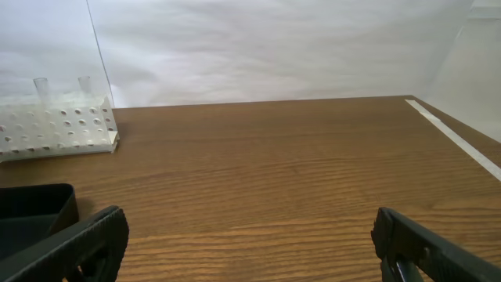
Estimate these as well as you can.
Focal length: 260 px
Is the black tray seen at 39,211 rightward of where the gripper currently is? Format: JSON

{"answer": false}

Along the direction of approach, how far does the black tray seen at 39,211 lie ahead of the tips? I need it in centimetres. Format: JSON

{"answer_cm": 16.3}

